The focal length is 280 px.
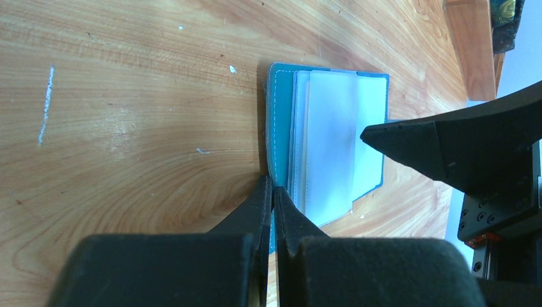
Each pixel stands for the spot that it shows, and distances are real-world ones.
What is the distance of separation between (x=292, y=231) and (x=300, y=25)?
4.81 inches

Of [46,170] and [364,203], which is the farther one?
[364,203]

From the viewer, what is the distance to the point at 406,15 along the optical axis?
0.899 ft

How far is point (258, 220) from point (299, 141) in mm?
69

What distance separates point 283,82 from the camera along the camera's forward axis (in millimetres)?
143

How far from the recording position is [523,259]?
13.5cm

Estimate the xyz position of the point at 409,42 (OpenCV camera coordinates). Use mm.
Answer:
(141, -120, 289)

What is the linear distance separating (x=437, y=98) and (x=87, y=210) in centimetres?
45.0

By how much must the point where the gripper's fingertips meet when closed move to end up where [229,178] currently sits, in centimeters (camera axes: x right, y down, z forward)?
(-2.2, -0.8, -1.5)

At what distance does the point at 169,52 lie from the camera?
0.341 ft

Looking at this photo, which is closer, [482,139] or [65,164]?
[65,164]

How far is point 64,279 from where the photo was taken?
32mm

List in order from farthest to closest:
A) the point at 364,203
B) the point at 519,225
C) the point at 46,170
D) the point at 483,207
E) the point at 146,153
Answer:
1. the point at 364,203
2. the point at 483,207
3. the point at 519,225
4. the point at 146,153
5. the point at 46,170

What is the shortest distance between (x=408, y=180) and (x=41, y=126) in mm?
364

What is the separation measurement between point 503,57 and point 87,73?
29.73 inches

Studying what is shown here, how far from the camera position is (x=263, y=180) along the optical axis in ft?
0.468

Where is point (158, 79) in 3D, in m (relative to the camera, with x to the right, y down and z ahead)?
(-0.044, -0.029, 0.102)

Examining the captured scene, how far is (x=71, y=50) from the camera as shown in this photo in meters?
0.082

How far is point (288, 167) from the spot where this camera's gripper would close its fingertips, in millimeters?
15

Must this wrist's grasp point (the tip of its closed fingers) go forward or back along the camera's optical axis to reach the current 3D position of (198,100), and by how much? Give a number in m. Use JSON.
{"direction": "back", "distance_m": 0.033}

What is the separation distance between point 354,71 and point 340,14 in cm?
4.0

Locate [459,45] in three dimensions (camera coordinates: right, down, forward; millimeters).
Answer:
(291, -176, 432)

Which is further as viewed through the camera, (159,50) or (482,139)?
(482,139)

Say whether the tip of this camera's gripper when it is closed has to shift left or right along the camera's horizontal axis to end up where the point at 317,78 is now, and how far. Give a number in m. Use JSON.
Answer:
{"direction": "right", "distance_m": 0.024}

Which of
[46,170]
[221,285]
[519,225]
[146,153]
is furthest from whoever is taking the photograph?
[519,225]

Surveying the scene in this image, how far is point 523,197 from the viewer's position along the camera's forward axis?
0.135 m

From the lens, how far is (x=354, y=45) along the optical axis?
0.205 m
